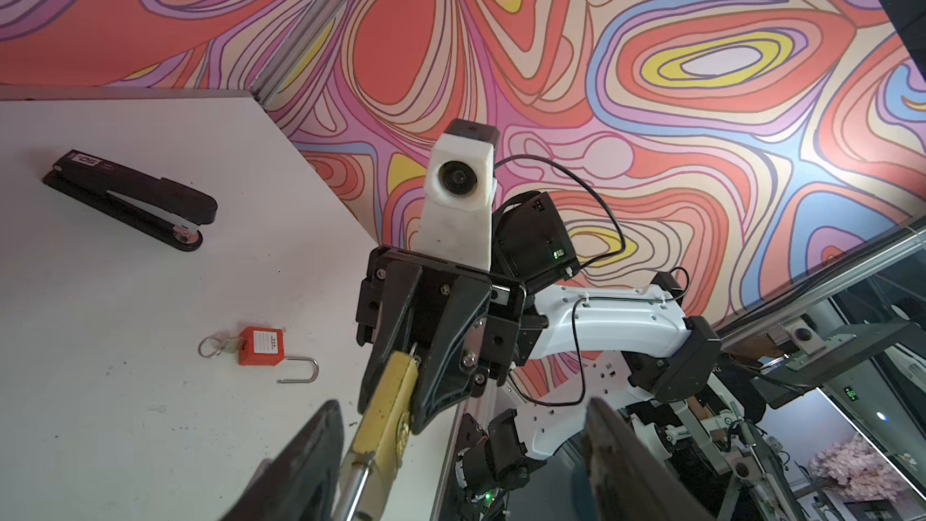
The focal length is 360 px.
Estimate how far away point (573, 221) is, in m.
0.77
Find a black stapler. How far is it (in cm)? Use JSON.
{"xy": [160, 206], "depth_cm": 42.7}
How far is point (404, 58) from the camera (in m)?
0.75
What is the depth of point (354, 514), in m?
0.11
